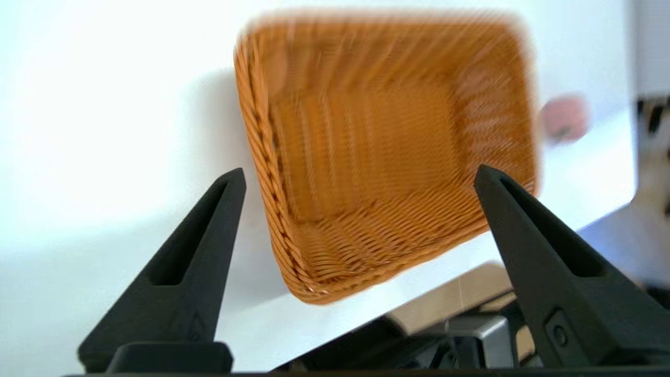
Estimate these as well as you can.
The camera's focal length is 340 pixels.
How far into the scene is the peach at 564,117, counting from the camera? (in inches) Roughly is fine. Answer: That's 19 inches.
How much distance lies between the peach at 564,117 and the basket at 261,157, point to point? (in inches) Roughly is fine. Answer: About 19 inches apart.
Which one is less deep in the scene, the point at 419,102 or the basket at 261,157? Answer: That's the basket at 261,157.
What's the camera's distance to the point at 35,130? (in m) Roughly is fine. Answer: I'd say 0.23 meters.
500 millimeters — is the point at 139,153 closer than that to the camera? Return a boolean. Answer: true
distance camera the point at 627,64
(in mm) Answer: 636 millimeters from the camera.
